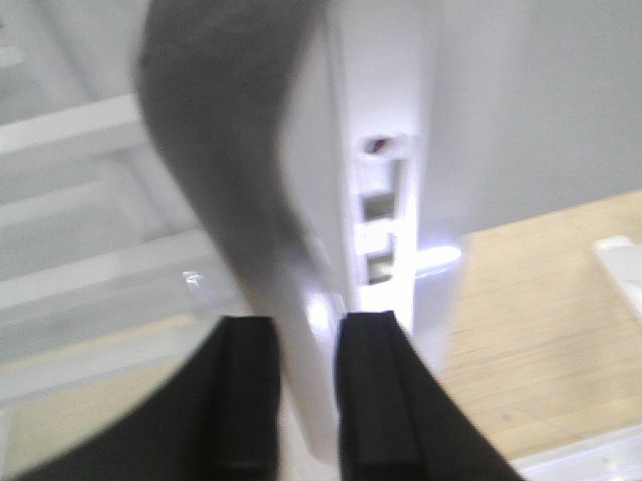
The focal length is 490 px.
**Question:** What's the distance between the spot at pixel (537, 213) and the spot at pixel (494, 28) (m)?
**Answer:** 1.160 meters

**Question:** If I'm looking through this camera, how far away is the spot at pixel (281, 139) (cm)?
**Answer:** 12.6 centimeters

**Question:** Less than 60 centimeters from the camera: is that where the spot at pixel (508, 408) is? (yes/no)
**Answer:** no

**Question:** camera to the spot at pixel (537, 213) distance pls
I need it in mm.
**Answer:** 1196 millimeters

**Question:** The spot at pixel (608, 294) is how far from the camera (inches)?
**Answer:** 43.9 inches

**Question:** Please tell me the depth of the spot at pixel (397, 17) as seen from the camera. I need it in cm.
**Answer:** 13.1 centimeters

